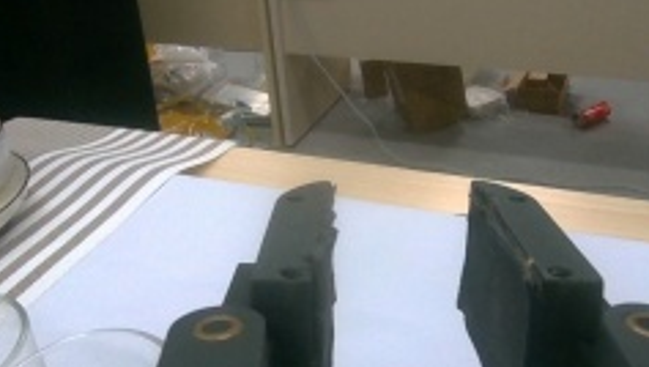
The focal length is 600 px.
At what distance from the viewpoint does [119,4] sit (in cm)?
144.8

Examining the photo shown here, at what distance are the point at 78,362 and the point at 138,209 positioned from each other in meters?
0.251

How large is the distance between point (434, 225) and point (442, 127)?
1.686 m

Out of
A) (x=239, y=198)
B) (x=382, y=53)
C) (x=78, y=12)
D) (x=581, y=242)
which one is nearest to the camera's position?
(x=581, y=242)

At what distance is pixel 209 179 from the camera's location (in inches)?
20.36

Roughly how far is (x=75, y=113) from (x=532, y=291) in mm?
1444

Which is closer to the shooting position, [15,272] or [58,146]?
[15,272]

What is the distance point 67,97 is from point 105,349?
4.058ft

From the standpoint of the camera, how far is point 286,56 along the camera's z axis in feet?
6.128

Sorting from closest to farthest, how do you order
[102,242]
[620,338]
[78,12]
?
[620,338] < [102,242] < [78,12]

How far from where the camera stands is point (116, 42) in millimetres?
1463

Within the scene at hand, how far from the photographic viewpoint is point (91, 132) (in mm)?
668

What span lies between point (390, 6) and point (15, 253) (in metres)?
1.384

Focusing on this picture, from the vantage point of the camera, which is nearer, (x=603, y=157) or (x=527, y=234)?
(x=527, y=234)

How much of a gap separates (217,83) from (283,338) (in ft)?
7.794

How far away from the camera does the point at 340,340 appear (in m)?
0.341

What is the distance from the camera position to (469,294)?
0.097m

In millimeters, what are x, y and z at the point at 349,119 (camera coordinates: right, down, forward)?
(92, -233, 2172)

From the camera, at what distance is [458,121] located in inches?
82.50

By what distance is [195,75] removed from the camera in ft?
8.138

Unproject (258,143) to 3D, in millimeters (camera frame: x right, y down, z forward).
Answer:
(-222, -134, 2043)

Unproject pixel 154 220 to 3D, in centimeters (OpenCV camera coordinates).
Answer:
(-13.1, 2.9, 46.6)
